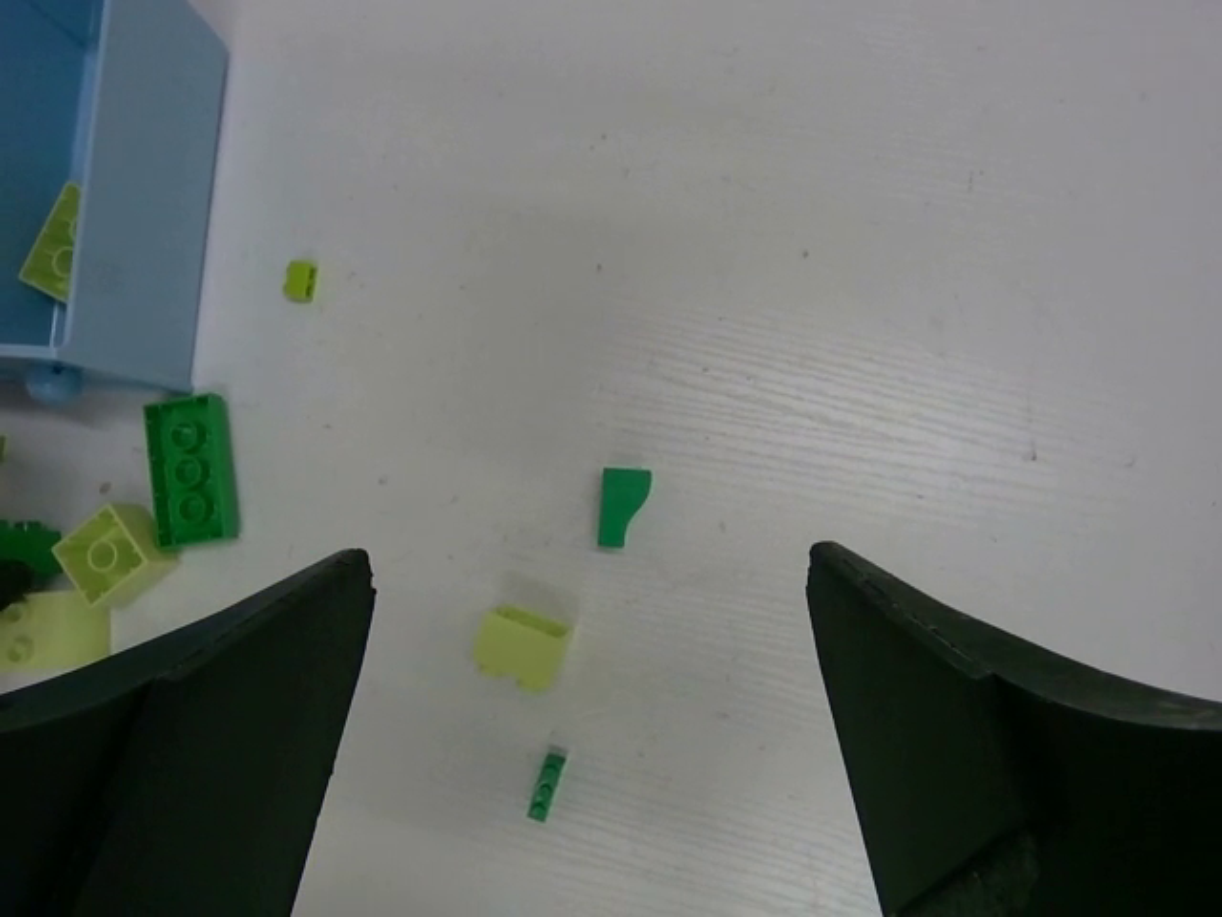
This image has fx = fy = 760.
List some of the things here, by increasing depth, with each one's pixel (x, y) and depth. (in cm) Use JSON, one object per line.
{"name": "green toy block", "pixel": [529, 648], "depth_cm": 28.3}
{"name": "blue plastic bin", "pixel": [123, 100], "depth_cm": 28.4}
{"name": "green toy block", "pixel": [625, 491], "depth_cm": 30.0}
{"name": "green toy block", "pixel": [552, 767], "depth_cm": 30.3}
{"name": "green toy block", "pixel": [58, 629], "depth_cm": 31.3}
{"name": "green toy block", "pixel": [113, 556], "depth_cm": 31.7}
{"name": "green toy block", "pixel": [48, 266], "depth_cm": 32.3}
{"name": "green toy block", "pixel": [189, 451], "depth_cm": 32.5}
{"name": "green toy block", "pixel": [300, 276], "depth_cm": 33.0}

